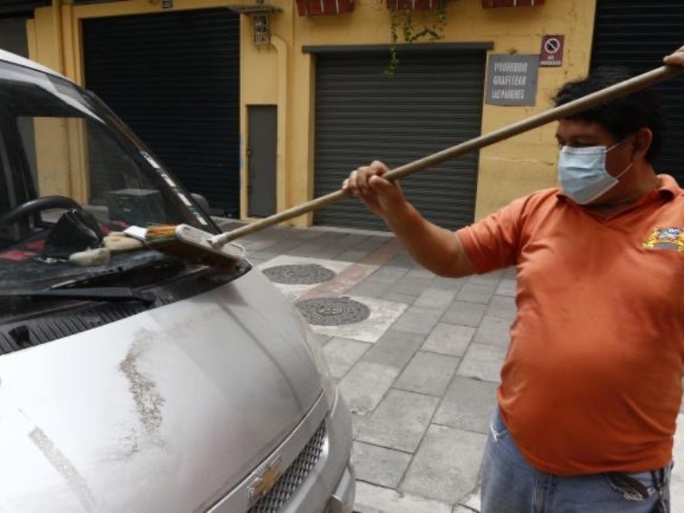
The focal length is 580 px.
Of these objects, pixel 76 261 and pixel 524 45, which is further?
pixel 524 45

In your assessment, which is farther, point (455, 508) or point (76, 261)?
point (455, 508)

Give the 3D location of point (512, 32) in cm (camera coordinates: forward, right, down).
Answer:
(814, 239, -315)

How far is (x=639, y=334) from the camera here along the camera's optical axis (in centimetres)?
152

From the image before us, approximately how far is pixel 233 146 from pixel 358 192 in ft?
29.7

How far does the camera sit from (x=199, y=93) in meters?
10.6

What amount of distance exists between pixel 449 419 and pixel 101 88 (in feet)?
34.2

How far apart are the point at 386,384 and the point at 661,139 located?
2883 millimetres

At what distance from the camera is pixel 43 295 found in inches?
63.6

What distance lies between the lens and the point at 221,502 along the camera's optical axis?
1.43m

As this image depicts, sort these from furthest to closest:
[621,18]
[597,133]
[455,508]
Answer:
[621,18] > [455,508] > [597,133]

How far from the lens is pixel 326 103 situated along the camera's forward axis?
9.66m

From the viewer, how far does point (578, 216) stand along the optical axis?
66.7 inches

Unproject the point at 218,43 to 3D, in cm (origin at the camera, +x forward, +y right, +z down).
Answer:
(1019, -217, -375)

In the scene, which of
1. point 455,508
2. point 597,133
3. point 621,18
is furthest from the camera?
point 621,18

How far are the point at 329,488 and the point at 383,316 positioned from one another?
3.76 meters

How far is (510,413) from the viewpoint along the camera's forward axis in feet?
5.75

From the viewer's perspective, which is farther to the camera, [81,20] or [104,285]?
[81,20]

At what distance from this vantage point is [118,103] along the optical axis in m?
11.4

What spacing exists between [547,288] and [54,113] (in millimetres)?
2028

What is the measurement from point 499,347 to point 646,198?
11.5 ft

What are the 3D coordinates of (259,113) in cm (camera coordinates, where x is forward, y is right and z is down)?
(999, -142, -246)

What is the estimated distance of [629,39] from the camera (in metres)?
7.78
